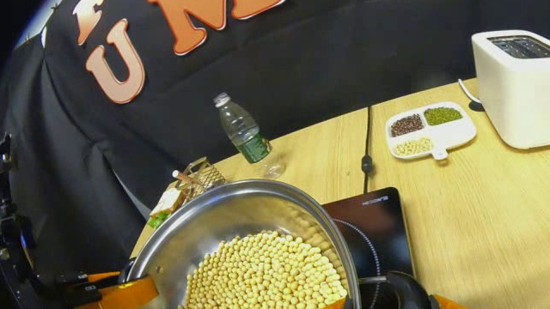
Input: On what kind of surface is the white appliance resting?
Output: It is resting on a light wood-toned tabletop.
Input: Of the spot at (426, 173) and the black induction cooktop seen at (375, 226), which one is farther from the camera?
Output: the spot at (426, 173)
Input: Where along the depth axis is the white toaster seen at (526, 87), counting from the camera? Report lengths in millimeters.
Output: 205 mm
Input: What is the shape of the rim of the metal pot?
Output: The rim of the metal pot is round.
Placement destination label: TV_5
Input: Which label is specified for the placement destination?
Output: TV_5
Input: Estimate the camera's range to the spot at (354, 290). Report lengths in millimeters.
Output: 127 mm
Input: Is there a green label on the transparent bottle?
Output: Yes, the transparent bottle has a green label.
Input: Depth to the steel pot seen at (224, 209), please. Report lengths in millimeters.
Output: 288 mm
